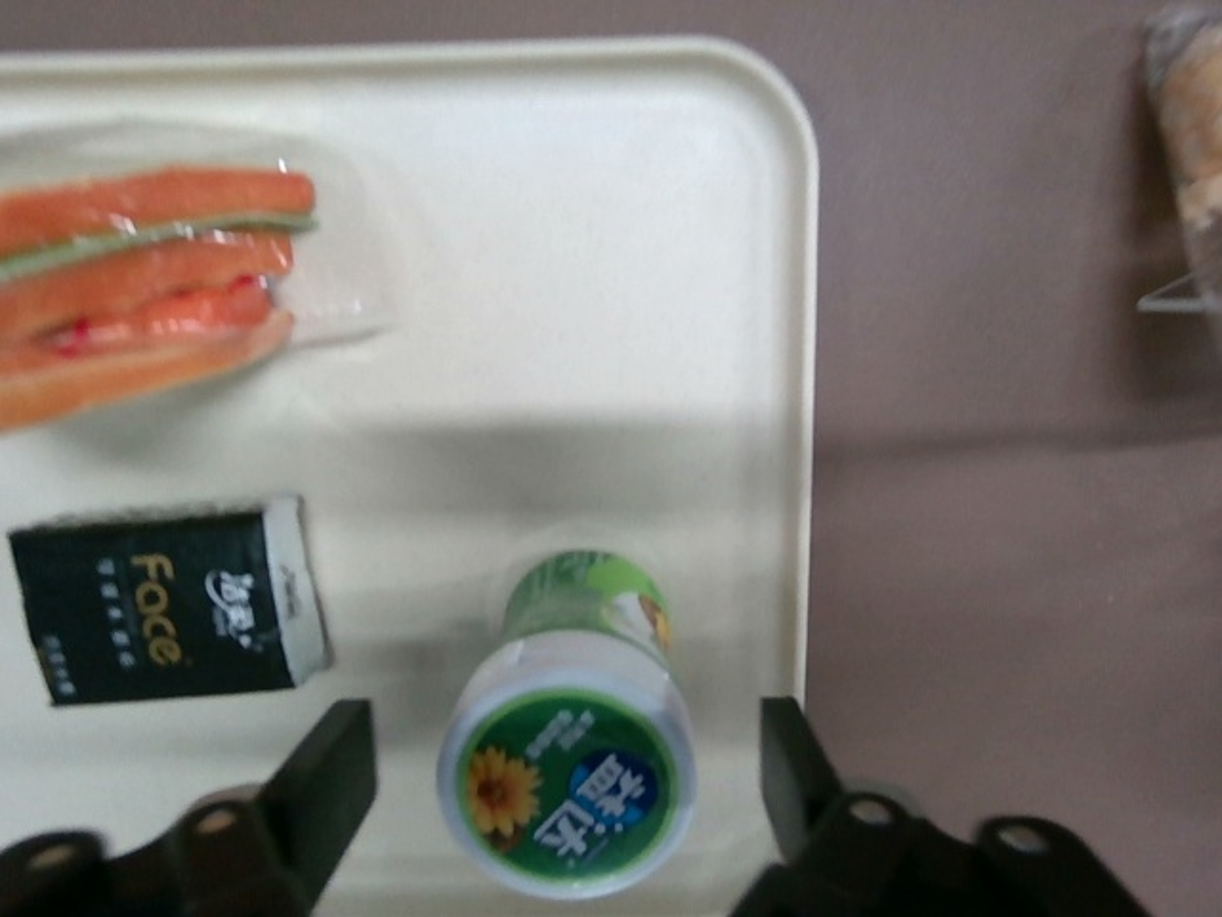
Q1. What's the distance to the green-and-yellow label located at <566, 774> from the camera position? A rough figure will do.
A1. Approximately 15 centimeters.

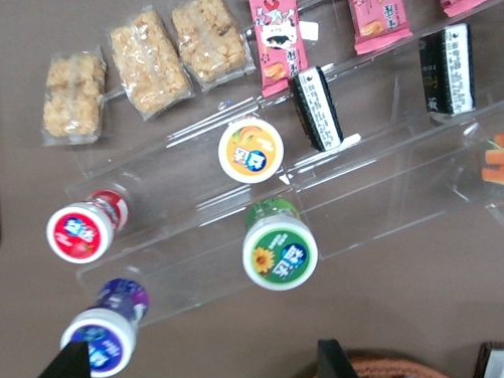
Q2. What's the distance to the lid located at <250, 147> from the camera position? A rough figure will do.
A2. Approximately 32 centimeters.

